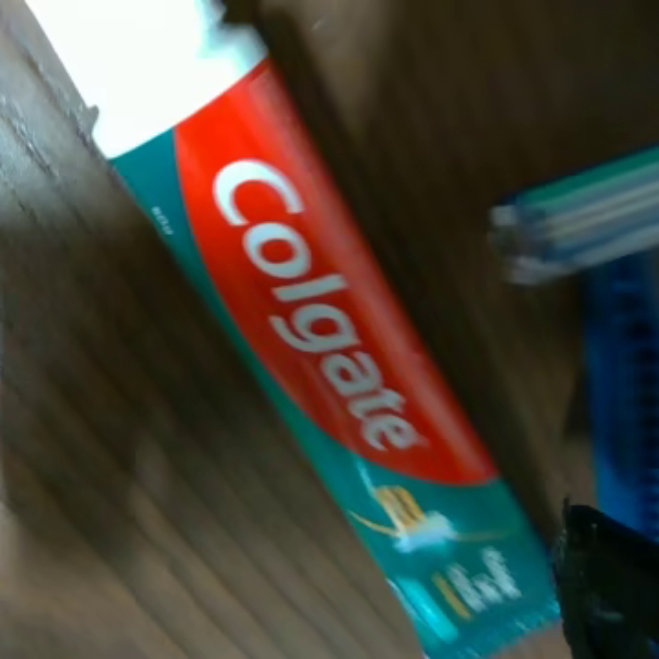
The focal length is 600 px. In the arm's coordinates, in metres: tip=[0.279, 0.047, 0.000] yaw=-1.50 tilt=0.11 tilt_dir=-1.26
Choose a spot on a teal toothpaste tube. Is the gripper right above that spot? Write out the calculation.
Teal toothpaste tube: pixel (202, 138)
Going straight down, the gripper lands at: (243, 486)
Gap right in the image ≈ -0.006 m
Gap up in the image ≈ 0.062 m
Image right, in the arm's axes = (cos(yaw), sin(yaw)) = (cos(-1.50), sin(-1.50)) = (0.071, -0.997)
Image up, in the arm's axes = (-sin(yaw), cos(yaw)) = (0.997, 0.071)
Move = gap right × image right + gap up × image up = -0.006 × (0.071, -0.997) + 0.062 × (0.997, 0.071) = (0.061, 0.010) m
Target = tip + move = (0.279, 0.047) + (0.061, 0.010) = (0.340, 0.057) m
Length of the move = √(0.061² + 0.010²) = 0.062 m
Lined up (within 0.02 m)? 0.062 ≥ 0.02, so no
